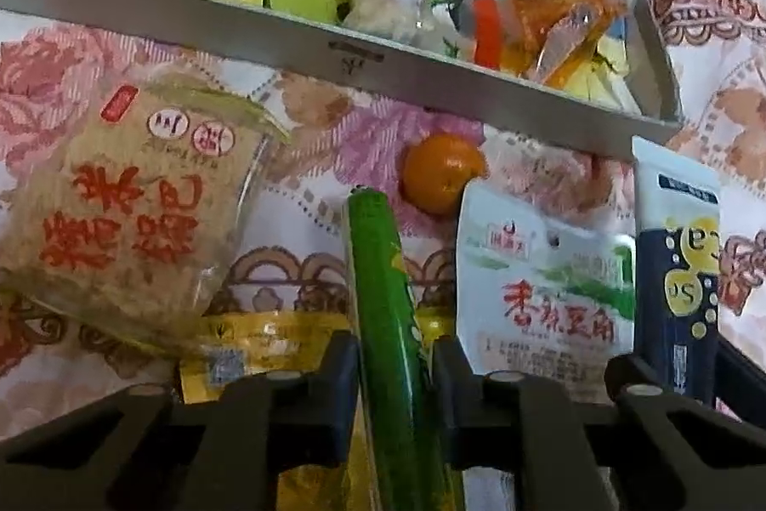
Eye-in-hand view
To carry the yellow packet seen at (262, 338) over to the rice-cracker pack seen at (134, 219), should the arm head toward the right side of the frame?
no
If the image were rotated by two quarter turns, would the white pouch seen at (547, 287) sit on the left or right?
left
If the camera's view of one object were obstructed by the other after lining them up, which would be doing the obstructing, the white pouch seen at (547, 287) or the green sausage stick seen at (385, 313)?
the green sausage stick
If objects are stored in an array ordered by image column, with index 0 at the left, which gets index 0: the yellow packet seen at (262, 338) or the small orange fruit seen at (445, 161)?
the yellow packet
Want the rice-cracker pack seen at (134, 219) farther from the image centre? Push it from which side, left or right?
right
